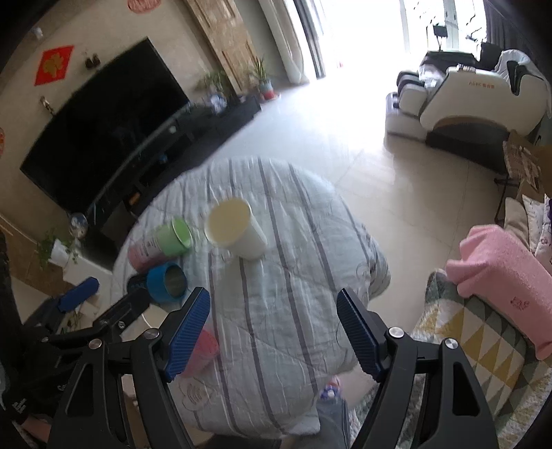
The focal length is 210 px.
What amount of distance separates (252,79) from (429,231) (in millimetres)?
2247

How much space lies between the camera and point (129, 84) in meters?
1.044

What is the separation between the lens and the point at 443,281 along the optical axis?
1.715ft

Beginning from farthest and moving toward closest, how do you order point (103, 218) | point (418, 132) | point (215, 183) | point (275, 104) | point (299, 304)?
1. point (275, 104)
2. point (103, 218)
3. point (418, 132)
4. point (215, 183)
5. point (299, 304)

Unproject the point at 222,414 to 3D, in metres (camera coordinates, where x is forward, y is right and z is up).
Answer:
(0.227, -0.074, -0.264)

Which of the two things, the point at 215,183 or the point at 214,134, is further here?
the point at 214,134

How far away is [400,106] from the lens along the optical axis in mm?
1063

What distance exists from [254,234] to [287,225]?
0.254ft

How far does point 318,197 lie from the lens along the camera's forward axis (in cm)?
35.4

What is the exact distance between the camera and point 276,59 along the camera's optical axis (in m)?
1.973

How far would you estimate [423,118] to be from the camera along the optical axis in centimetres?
97.0

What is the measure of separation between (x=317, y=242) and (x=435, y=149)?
1530mm

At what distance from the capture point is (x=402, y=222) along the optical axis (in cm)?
99.2

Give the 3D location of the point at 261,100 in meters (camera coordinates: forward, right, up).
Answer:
(2.065, -0.118, 1.545)

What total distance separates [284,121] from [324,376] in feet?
6.330

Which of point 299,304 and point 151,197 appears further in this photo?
point 151,197

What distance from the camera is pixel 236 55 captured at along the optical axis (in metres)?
1.575

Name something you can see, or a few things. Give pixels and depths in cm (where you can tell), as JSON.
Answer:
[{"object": "patterned sofa", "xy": [465, 345]}, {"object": "pink towel", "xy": [503, 276]}, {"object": "round table", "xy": [293, 276], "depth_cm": 30.3}]
